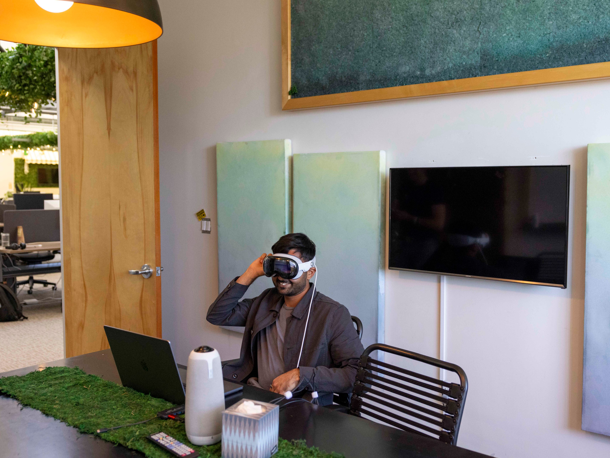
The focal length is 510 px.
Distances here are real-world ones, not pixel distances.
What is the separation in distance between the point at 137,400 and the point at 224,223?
1.71 meters

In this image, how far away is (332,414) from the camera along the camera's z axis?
1.62 m

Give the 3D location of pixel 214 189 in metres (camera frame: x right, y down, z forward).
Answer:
(-0.62, -0.27, 3.49)

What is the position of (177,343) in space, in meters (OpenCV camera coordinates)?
(-0.94, 0.85, 3.78)

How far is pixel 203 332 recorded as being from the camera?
3.59 metres

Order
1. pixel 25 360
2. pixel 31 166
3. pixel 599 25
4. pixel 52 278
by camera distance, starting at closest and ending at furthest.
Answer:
1. pixel 599 25
2. pixel 25 360
3. pixel 52 278
4. pixel 31 166

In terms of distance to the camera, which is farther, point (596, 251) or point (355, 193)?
point (355, 193)

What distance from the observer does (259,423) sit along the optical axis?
125cm

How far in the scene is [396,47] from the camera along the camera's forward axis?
2.58 meters

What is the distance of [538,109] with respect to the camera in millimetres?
2230

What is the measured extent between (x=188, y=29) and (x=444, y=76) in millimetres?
1937

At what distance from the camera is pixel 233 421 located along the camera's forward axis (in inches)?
50.1

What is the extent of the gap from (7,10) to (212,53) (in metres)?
1.80

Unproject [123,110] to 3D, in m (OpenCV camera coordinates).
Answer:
(-1.15, -0.75, 3.25)

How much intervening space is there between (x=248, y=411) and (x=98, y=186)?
7.63 feet

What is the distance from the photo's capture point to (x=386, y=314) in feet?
8.89

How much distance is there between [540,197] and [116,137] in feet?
8.09

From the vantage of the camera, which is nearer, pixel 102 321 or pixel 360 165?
pixel 360 165

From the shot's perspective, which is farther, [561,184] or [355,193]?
[355,193]

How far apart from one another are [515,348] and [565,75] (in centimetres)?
121

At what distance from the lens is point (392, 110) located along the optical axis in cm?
264

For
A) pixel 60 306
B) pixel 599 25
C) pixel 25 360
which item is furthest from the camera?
pixel 60 306

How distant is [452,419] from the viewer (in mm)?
1692
